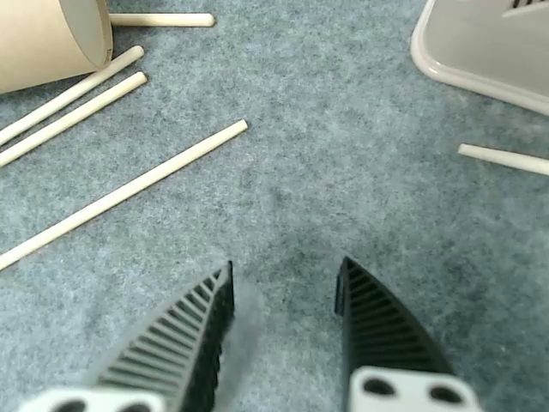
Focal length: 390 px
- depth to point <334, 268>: 0.158 m.
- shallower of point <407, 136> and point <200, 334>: Point <200, 334>.
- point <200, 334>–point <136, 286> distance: 0.081 m.
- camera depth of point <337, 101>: 0.170 m.
